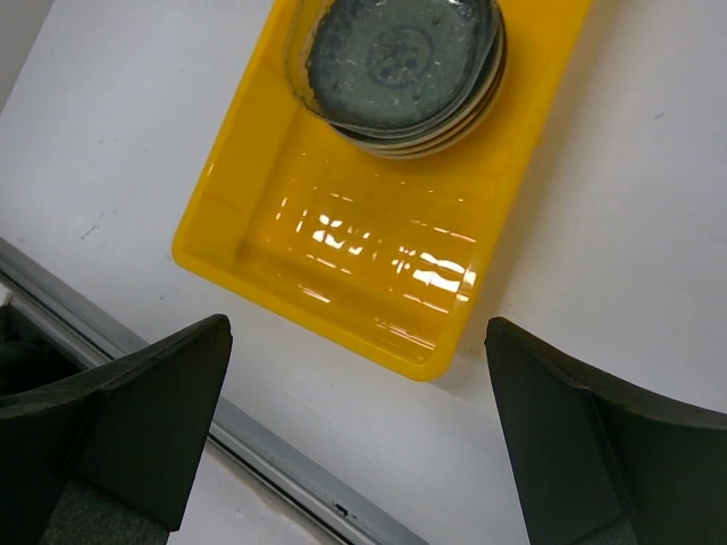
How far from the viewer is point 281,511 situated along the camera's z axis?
0.350 m

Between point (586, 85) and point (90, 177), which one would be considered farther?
point (90, 177)

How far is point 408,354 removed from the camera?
294 mm

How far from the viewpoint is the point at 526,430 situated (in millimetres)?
110

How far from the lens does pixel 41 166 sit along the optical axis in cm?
54.7

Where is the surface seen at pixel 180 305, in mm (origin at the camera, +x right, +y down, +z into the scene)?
(-188, 36, 430)

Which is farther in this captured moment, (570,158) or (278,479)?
(278,479)

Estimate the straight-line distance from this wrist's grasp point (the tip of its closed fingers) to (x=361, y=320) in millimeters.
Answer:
206

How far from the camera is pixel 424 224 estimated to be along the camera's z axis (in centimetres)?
35.2

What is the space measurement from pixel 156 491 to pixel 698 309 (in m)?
0.312

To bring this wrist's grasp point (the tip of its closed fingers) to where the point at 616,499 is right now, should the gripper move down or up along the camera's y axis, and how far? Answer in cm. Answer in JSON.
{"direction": "down", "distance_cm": 1.7}

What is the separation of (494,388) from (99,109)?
0.578 meters

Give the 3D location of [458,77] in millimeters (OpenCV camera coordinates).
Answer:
(61, -137, 317)

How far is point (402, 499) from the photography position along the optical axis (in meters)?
0.325

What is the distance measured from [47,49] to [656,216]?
731mm

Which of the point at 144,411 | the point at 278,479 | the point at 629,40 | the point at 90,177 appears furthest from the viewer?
the point at 90,177

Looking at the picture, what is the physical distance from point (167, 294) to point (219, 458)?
16.5cm

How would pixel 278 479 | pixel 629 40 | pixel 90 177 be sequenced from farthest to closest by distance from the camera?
pixel 90 177 > pixel 278 479 > pixel 629 40

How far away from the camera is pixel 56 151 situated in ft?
1.778

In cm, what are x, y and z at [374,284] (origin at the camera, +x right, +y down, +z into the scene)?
(0.1, 1.2, 35.8)

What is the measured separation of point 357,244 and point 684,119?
0.818ft

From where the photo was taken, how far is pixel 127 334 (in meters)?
0.449

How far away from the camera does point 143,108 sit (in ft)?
1.633

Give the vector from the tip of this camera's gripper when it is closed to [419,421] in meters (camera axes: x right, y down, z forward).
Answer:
(0.040, 0.094, 0.180)

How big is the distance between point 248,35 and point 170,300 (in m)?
0.282

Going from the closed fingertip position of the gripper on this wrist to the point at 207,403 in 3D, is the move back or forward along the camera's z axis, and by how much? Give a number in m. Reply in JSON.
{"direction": "back", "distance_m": 0.019}

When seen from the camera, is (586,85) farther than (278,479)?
No
